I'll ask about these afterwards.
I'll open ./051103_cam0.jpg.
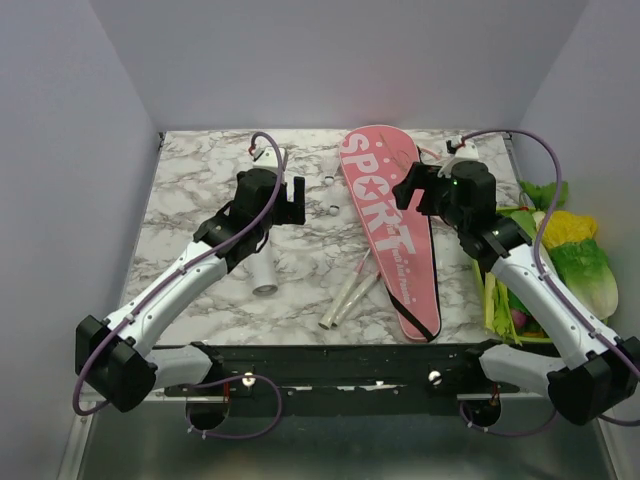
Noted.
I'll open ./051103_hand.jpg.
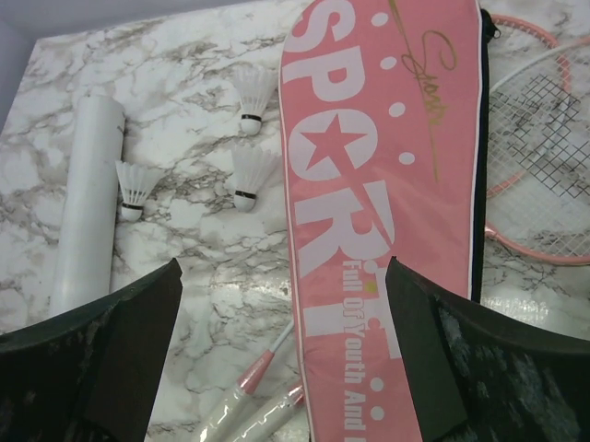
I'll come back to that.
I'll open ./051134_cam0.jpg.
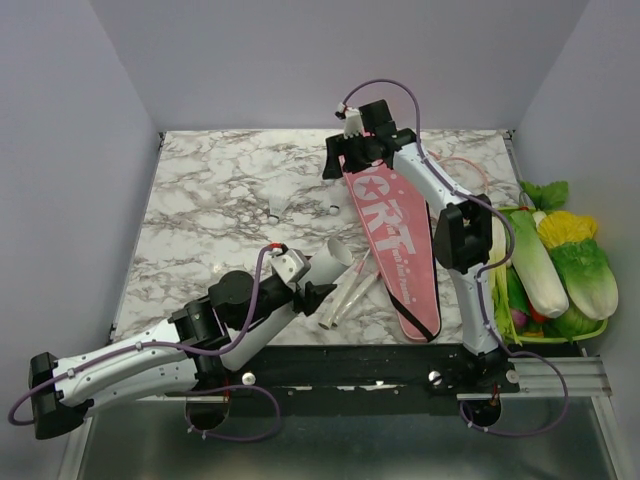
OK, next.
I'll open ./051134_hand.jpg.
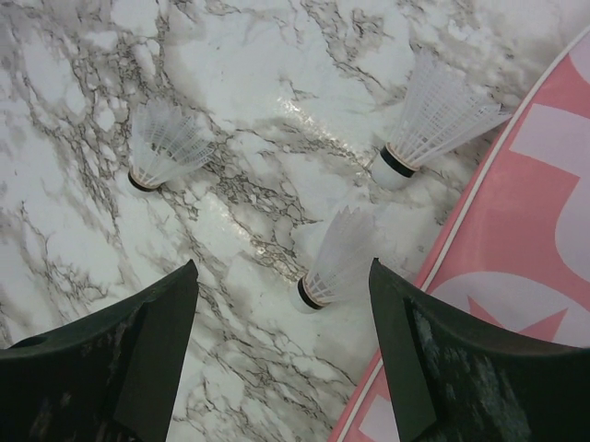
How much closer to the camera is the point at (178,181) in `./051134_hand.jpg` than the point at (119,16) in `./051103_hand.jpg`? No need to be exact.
33 centimeters

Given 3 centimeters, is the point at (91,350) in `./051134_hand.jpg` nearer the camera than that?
no

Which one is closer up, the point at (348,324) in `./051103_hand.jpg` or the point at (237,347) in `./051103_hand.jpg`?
the point at (348,324) in `./051103_hand.jpg`

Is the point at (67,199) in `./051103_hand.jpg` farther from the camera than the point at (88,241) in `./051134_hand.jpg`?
yes

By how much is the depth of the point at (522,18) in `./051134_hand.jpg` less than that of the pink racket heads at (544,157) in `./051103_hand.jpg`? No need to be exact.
15 centimeters

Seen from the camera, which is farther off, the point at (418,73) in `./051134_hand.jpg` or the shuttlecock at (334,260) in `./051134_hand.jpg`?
the shuttlecock at (334,260) in `./051134_hand.jpg`

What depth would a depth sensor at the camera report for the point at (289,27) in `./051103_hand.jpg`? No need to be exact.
52 centimeters

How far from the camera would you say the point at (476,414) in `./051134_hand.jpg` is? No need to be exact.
6 centimeters

